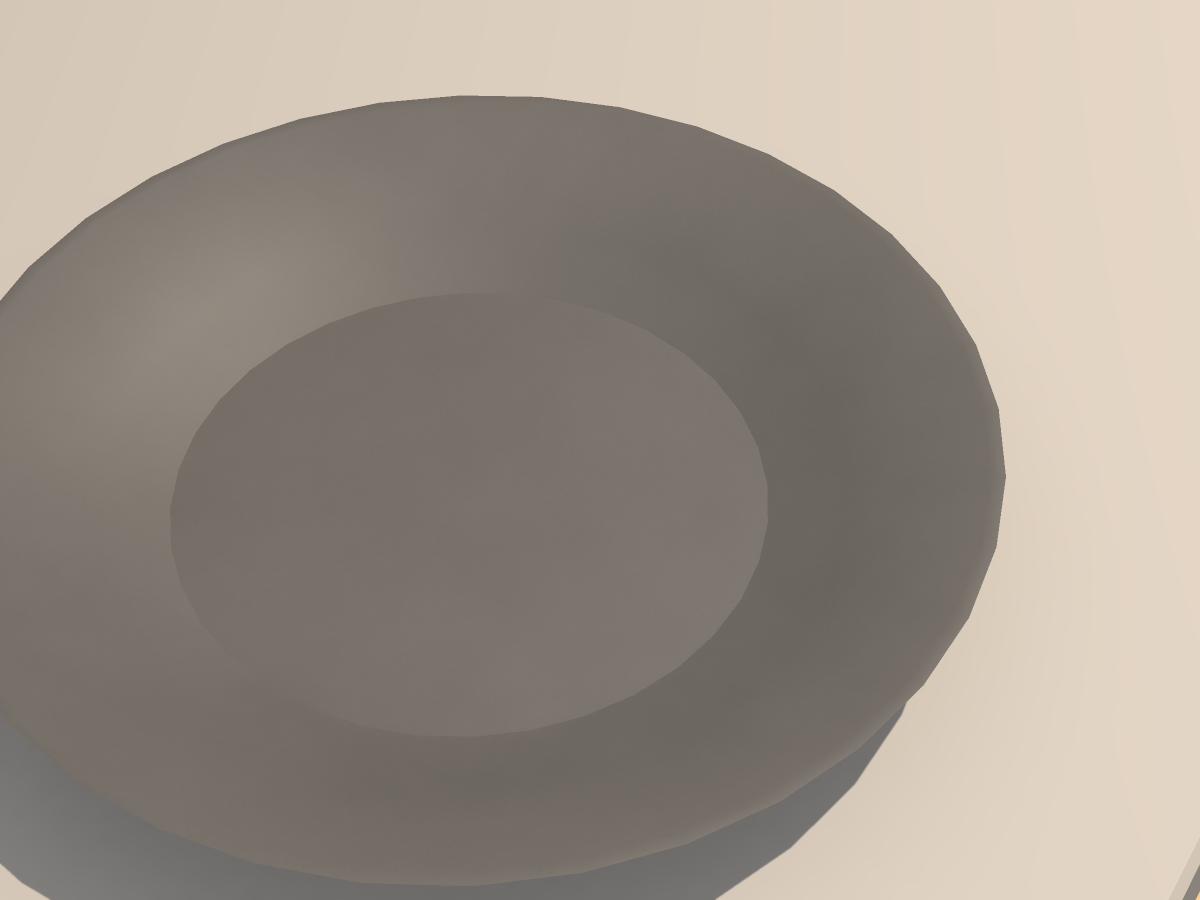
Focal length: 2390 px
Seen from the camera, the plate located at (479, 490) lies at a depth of 504 mm.
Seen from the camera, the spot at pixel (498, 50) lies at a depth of 615 mm.
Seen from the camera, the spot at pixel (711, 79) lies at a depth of 607 mm.
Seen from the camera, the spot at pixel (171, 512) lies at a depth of 501 mm.
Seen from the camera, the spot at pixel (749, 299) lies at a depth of 535 mm.
